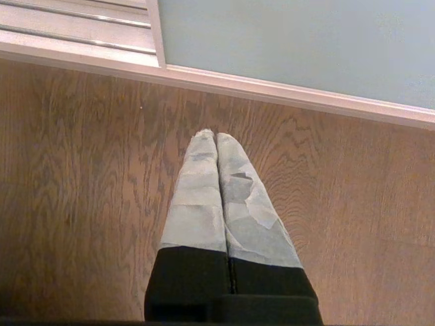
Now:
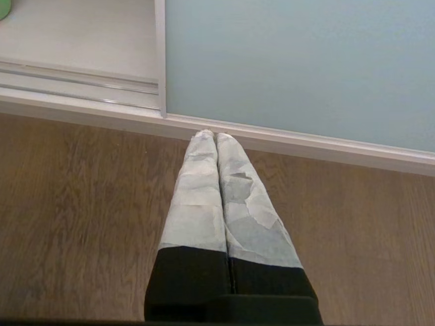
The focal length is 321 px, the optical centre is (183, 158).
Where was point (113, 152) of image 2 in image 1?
[99, 108]
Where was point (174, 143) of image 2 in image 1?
[178, 94]
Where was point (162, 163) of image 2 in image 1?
[162, 124]
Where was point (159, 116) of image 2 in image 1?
[157, 64]
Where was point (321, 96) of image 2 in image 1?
[404, 66]
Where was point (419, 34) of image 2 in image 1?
out of view
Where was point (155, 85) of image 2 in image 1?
[146, 12]
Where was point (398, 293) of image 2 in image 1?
[426, 280]
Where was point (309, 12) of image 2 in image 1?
out of view
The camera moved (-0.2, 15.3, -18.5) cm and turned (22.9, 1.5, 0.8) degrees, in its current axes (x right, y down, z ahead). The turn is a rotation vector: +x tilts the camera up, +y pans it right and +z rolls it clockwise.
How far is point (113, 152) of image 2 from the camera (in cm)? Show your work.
Same point in image 1: (99, 108)
Lens distortion: small
With the camera's turn undone = (99, 108) rotated by (-22.9, -1.5, -0.8) degrees = (88, 240)
Parallax in y = 240 - 152 = 88 px
Pixels from centre = 240 - 158 = 82 px
Depth = (focal length × move down - pixels from centre × move ahead) / parallax = (321 × 15.3 - 82 × (-18.5)) / 88 = (4911.3 - (-1517)) / 88 = 6428.3 / 88 = 73.0 cm
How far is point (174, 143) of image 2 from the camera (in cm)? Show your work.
Same point in image 1: (178, 94)
Lens distortion: small
With the camera's turn undone = (178, 94) rotated by (-22.9, -1.5, -0.8) degrees = (169, 224)
Parallax in y = 224 - 143 = 81 px
Pixels from centre = 224 - 158 = 66 px
Depth = (focal length × move down - pixels from centre × move ahead) / parallax = (321 × 15.3 - 66 × (-18.5)) / 81 = (4911.3 - (-1221)) / 81 = 6132.3 / 81 = 75.7 cm
